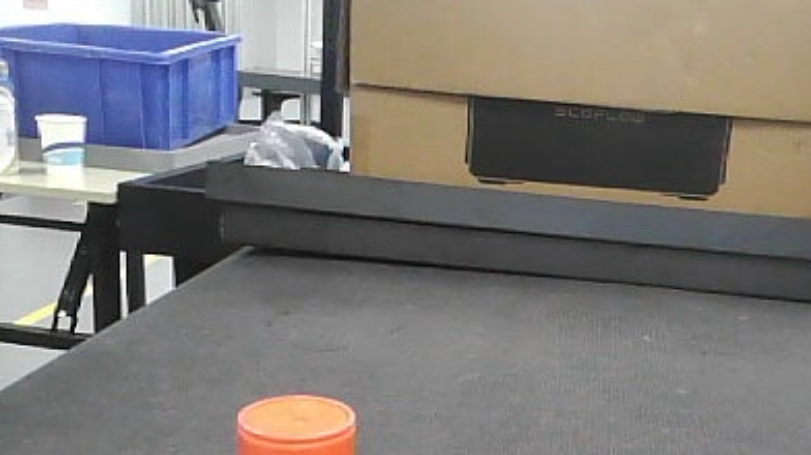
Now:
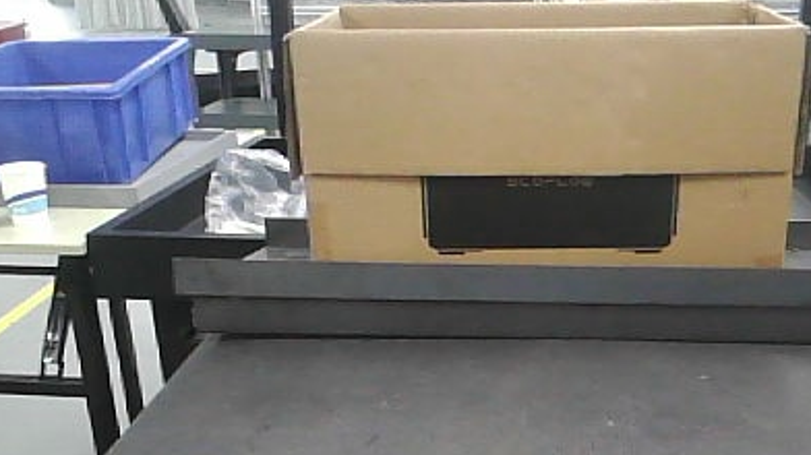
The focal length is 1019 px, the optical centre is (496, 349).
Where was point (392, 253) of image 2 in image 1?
[431, 175]
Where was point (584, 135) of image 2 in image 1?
[639, 67]
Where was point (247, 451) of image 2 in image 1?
[264, 325]
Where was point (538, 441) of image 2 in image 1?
[570, 345]
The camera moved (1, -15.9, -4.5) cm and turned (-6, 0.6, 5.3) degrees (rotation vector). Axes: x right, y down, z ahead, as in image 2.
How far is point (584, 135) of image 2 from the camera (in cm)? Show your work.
Match in image 1: (639, 67)
Lens distortion: small
Without the rotation = (639, 67) rotated by (6, -0.6, -5.3) degrees = (601, -63)
Disparity in y = -63 - 135 = -198 px
Pixels from centre = -63 - 349 = -412 px
Depth = (focal length · move down - pixels from centre · move ahead) / disparity = (1019 · (-15.9) - (-412) · (-4.5)) / (-198) = (-16202.1 - 1854) / (-198) = -18056.1 / (-198) = 91.2 cm
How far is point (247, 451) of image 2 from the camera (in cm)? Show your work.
Match in image 1: (264, 325)
Lens distortion: small
Without the rotation = (264, 325) rotated by (6, -0.6, -5.3) degrees = (245, 240)
Disparity in y = 240 - 451 = -211 px
Pixels from centre = 240 - 349 = -109 px
Depth = (focal length · move down - pixels from centre · move ahead) / disparity = (1019 · (-15.9) - (-109) · (-4.5)) / (-211) = (-16202.1 - 490.5) / (-211) = -16692.6 / (-211) = 79.1 cm
